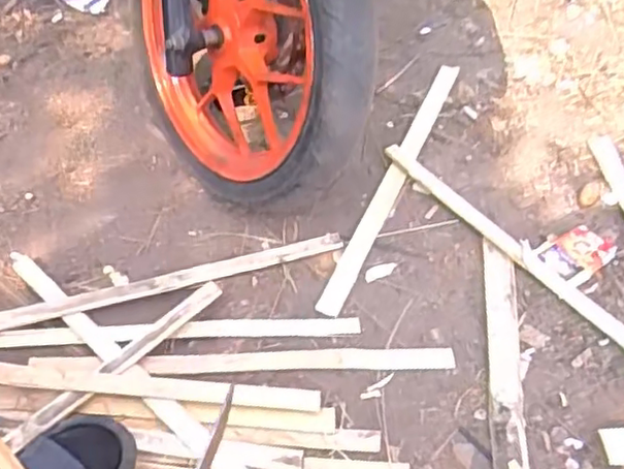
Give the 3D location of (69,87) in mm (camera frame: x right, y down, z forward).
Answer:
(-441, -268, 1221)

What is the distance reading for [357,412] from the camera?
81.2 cm

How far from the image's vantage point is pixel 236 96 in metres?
1.157

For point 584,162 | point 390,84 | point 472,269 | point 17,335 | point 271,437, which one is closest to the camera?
point 271,437

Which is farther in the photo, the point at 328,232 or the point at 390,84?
the point at 390,84

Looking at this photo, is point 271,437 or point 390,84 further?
point 390,84

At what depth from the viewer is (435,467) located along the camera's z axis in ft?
2.511

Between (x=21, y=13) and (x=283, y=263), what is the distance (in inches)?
31.75

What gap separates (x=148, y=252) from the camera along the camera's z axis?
0.966 meters

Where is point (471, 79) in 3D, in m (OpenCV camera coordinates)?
(0.286, -0.278, 1.237)

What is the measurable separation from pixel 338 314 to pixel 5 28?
0.911 metres

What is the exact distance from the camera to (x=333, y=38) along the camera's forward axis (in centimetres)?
73.5

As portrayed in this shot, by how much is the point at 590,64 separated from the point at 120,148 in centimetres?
84.9

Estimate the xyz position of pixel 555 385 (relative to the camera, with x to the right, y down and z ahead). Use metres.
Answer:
(0.288, 0.179, 0.824)

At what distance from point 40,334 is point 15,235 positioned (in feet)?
0.666

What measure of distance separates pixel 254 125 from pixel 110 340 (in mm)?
456

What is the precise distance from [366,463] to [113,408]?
0.297m

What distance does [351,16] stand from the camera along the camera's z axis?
2.362 ft

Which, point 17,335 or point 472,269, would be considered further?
point 472,269

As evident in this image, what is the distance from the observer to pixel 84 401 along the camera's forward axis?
2.568ft

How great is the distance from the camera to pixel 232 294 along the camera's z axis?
36.24 inches

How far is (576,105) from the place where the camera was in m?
1.185

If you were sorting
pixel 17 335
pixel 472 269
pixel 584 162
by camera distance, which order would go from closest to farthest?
1. pixel 17 335
2. pixel 472 269
3. pixel 584 162
